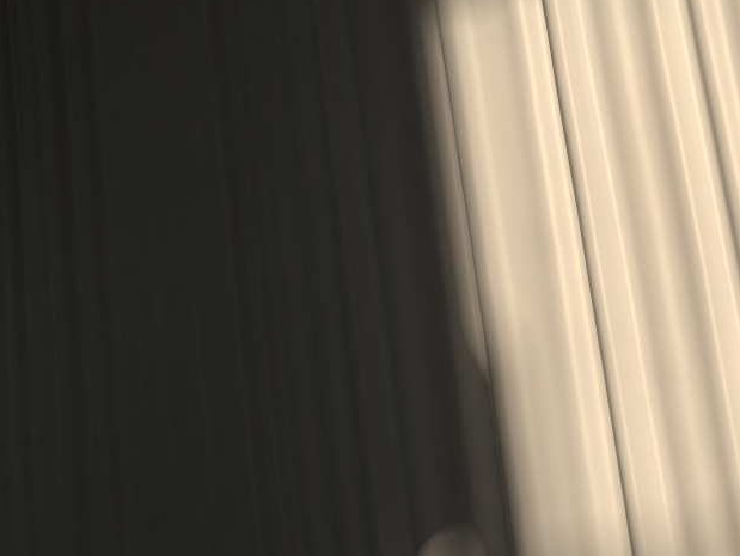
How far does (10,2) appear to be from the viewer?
7.76 metres

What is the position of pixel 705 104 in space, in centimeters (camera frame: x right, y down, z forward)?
(145, -74, 458)

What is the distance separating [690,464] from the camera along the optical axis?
4.23 m

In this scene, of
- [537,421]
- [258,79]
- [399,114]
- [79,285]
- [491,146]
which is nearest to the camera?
[537,421]

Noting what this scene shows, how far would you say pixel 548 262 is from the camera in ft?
15.9

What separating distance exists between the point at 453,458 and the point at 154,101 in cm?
309

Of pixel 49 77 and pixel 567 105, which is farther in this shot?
pixel 49 77

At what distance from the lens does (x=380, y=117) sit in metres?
5.59

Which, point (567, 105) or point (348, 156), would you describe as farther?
point (348, 156)

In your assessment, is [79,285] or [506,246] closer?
[506,246]

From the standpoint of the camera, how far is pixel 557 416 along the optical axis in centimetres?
466

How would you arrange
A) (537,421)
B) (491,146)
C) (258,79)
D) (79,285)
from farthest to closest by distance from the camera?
(79,285), (258,79), (491,146), (537,421)

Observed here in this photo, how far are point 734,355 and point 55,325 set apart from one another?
4.34 metres

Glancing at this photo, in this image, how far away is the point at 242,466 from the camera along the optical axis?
5803 millimetres

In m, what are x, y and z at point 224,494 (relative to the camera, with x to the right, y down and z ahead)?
(-0.81, 1.19, 5.78)

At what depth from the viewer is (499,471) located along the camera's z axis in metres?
4.85

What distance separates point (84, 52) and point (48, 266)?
138 centimetres

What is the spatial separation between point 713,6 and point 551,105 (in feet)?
2.74

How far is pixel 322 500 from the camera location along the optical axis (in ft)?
17.7

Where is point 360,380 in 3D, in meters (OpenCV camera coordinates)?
(-0.05, 0.52, 5.31)

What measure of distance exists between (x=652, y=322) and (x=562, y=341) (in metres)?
0.42

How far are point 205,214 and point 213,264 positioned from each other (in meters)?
0.31

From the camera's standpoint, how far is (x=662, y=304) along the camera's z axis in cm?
447
